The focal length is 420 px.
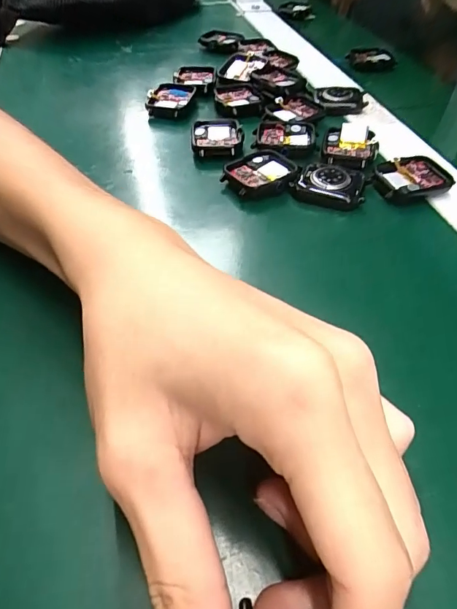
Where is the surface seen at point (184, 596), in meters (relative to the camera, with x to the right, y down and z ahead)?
(-0.011, 0.070, 0.101)

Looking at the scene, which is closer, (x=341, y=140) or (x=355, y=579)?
(x=355, y=579)

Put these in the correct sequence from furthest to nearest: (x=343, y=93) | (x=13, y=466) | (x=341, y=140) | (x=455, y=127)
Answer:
1. (x=455, y=127)
2. (x=343, y=93)
3. (x=341, y=140)
4. (x=13, y=466)

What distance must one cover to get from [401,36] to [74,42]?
1045 mm

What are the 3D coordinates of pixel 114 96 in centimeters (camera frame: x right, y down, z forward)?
(-10.5, -19.1, 38.9)

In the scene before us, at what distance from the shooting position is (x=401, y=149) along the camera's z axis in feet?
1.00

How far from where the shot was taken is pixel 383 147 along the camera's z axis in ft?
0.99

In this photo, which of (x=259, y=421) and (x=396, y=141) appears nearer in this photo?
(x=259, y=421)

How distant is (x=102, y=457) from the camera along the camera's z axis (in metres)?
0.12

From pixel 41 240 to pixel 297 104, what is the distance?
0.26 metres

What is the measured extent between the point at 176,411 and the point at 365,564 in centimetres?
5.8

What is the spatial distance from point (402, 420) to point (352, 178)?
0.568ft

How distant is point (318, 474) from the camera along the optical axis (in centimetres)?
9.7

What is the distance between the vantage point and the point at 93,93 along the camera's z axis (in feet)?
1.31

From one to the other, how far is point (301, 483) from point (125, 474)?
0.154 feet

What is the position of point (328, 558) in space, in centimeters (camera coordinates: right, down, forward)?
(2.3, 5.9, 9.8)

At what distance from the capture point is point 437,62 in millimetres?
1245

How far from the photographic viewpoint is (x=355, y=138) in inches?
12.14

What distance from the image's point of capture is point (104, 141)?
1.104 ft

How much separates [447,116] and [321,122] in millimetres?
636

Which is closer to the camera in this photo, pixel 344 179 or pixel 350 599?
pixel 350 599

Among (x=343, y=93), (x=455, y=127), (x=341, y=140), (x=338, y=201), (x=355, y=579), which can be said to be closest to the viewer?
(x=355, y=579)

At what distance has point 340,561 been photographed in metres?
0.10
